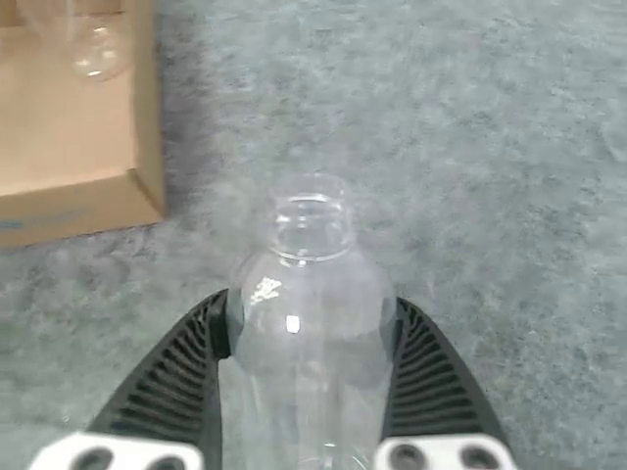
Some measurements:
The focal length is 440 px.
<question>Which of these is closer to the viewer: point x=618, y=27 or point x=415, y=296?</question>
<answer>point x=415, y=296</answer>
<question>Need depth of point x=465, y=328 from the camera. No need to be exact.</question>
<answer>~0.21 meters</answer>
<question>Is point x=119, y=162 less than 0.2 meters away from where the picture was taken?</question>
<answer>no</answer>
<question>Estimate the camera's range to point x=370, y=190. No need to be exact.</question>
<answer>~0.23 meters</answer>
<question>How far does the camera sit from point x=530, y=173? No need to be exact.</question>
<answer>~0.23 meters</answer>
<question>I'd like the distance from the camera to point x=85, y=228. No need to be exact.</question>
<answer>~0.22 meters</answer>
